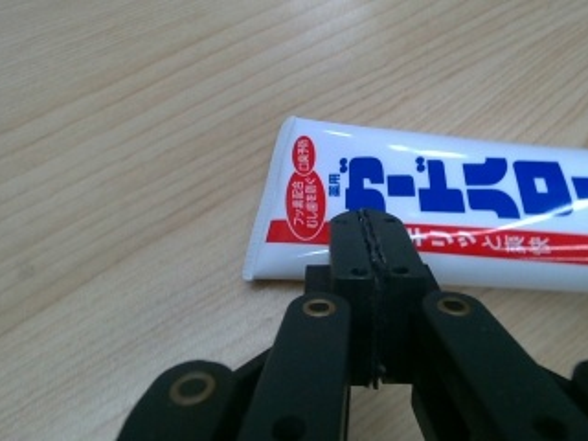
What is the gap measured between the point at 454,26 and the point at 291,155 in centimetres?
10.0

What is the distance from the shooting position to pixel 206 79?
0.539ft

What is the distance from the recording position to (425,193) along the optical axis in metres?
0.122

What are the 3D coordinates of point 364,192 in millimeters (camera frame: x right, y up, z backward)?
(22, 9, -121)

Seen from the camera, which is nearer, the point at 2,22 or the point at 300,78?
the point at 300,78

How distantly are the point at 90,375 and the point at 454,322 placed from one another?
10.5cm

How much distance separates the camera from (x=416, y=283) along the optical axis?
2.96 inches

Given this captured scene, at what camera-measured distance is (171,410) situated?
0.179 feet

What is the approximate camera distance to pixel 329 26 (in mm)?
173

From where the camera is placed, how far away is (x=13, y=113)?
16.3 cm

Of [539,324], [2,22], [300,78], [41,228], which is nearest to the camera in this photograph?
[539,324]

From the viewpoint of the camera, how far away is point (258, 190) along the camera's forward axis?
0.462ft

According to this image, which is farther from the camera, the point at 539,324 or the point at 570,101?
the point at 570,101

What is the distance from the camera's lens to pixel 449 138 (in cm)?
13.3

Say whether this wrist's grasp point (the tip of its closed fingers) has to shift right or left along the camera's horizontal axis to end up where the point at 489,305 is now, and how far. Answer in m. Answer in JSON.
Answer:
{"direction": "right", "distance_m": 0.044}

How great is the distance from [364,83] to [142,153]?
3.53 inches

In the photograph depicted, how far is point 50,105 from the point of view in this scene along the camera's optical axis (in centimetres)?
16.4

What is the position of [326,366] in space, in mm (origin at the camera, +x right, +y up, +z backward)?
(5, -21, -57)

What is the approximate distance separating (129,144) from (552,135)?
158 mm

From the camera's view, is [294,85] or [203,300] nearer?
[203,300]

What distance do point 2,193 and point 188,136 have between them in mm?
67

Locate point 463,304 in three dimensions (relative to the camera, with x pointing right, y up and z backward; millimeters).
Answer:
(31, -15, -70)

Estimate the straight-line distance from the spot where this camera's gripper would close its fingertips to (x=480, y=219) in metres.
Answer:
0.040

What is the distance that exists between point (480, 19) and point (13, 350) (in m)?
0.214

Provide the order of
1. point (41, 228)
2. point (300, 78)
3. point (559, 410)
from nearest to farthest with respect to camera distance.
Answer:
point (559, 410) → point (41, 228) → point (300, 78)

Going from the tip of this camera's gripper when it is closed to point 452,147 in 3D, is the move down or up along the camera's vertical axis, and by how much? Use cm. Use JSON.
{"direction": "up", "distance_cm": 3.2}

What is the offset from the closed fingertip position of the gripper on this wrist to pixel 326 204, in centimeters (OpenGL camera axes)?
(-0.7, 1.2, -0.6)
